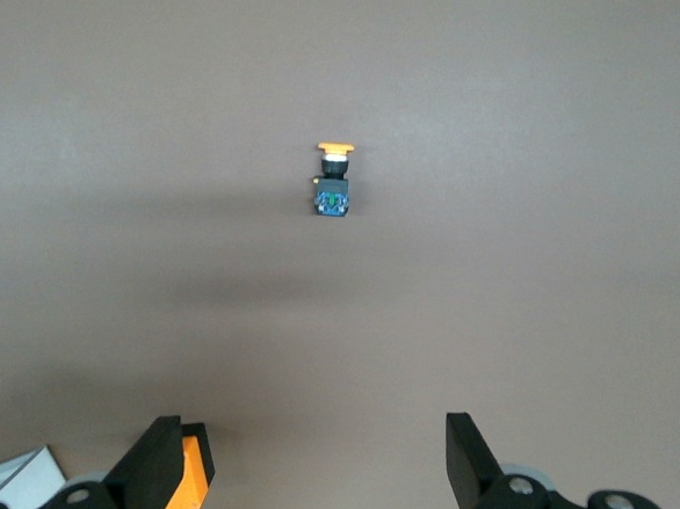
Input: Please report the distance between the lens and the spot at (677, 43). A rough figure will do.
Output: 47 centimetres
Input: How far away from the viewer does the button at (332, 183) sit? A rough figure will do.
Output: 49 centimetres
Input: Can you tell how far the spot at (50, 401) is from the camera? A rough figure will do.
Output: 57 centimetres
